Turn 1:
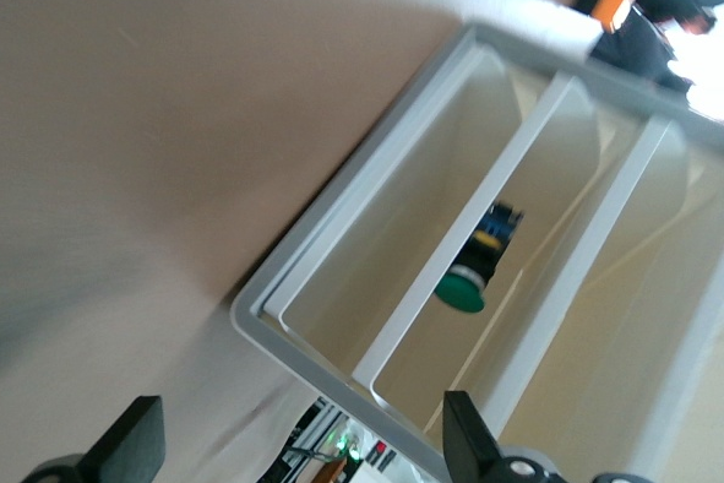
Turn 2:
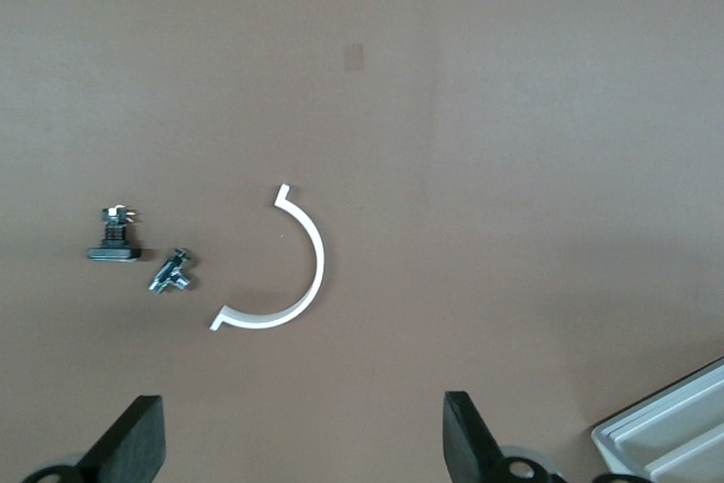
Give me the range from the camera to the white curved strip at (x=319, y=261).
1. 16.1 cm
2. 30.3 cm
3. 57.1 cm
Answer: 3
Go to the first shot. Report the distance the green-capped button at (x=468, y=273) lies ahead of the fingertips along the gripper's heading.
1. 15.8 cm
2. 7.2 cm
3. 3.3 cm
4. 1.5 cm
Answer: 1
